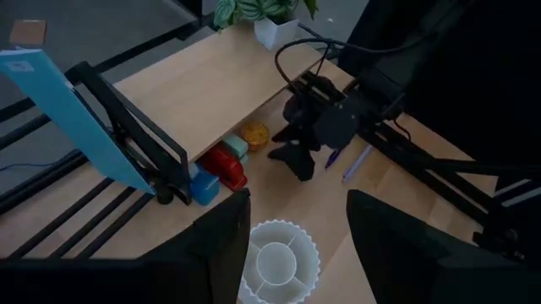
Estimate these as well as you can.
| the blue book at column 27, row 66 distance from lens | 29.6 centimeters. |
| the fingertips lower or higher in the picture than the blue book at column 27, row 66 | Lower. |
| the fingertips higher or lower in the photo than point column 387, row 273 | Higher. |
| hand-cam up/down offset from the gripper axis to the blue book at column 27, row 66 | 4.5 centimeters up. |
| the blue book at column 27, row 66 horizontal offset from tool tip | 27.8 centimeters to the left. |
